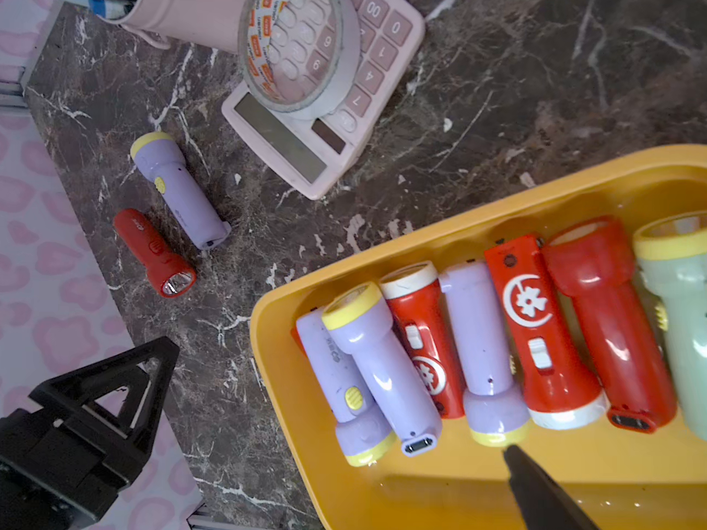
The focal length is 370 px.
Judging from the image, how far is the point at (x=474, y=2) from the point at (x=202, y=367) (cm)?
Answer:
Roughly 46.8 centimetres
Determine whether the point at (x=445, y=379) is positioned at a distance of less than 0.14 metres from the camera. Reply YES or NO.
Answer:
NO
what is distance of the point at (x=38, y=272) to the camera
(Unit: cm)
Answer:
Roughly 60.7 centimetres
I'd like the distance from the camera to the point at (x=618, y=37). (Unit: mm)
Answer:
Roughly 226 millimetres
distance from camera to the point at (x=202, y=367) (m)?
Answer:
Roughly 0.487 metres
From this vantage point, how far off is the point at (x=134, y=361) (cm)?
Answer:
Roughly 26.2 centimetres
